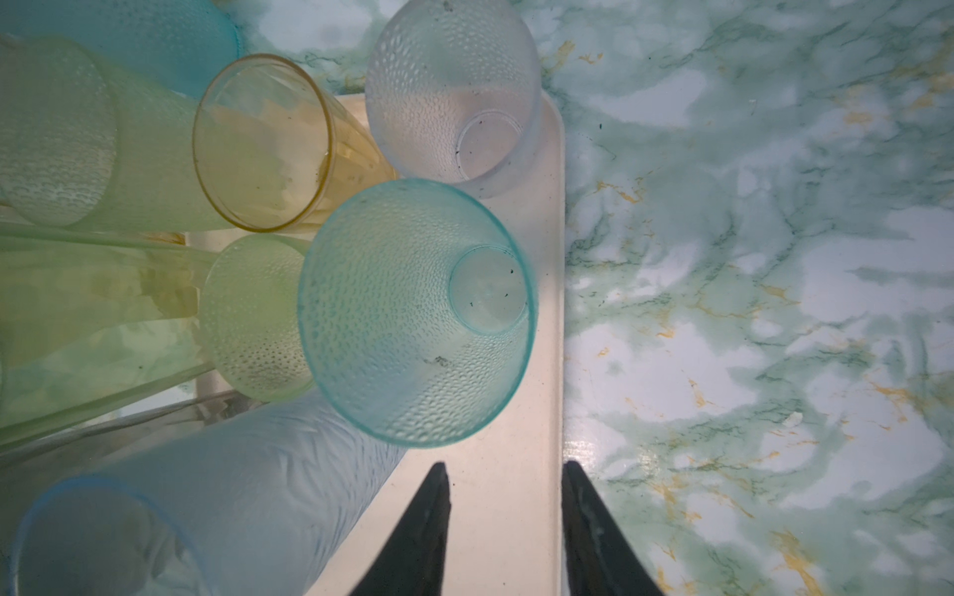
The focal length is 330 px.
1. I'm the arm. In my wrist camera, how far is the cream rectangular tray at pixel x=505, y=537 above or below where I'm pointing? (Unit: mm)
152 mm down.
2. How far is the cream rectangular tray laterally from where the fingertips are? (Unit: mm)
3 mm right.
3. Along the approach vector, what's the offset from the TCP to the cream rectangular tray? (Unit: mm)
68 mm.
